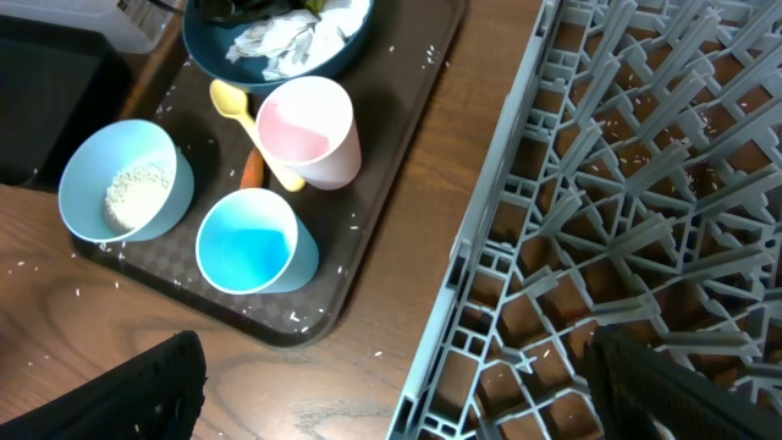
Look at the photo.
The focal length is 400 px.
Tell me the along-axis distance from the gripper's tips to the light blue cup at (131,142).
12.3 inches
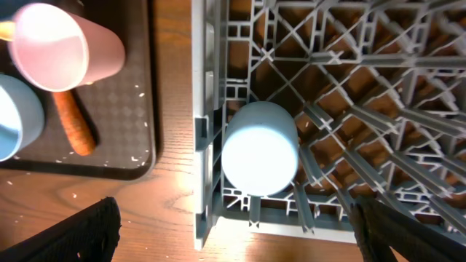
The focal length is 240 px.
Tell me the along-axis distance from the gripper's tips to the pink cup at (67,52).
7.8 inches
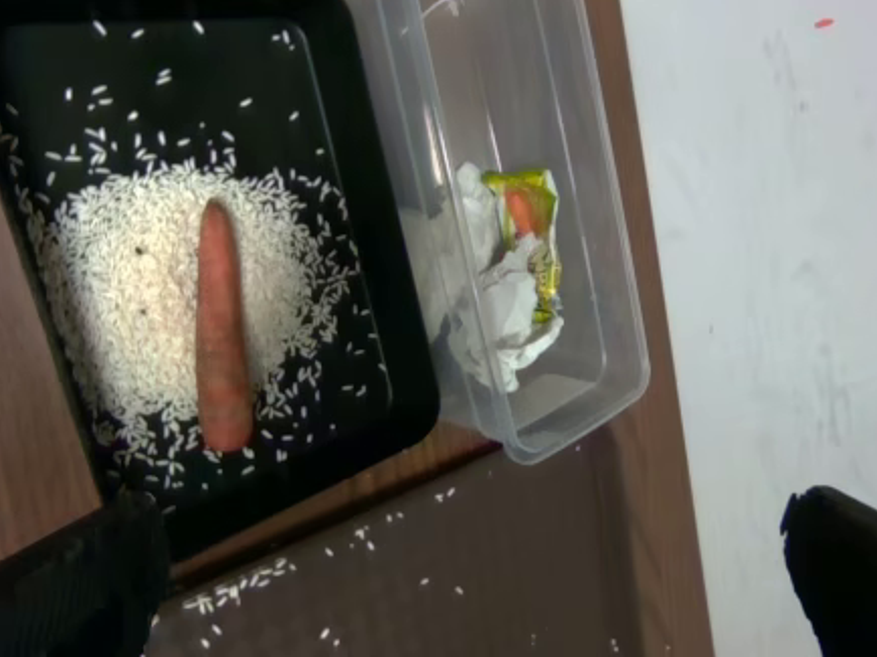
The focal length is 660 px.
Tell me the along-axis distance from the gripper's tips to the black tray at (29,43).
9.9 inches
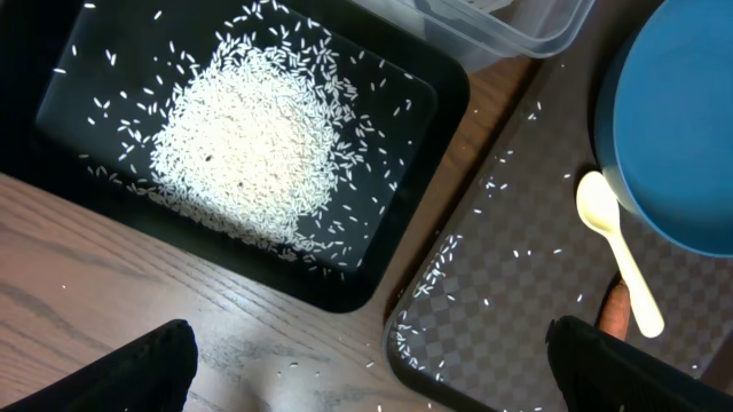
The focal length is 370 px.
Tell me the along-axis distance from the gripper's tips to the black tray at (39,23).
7.3 inches
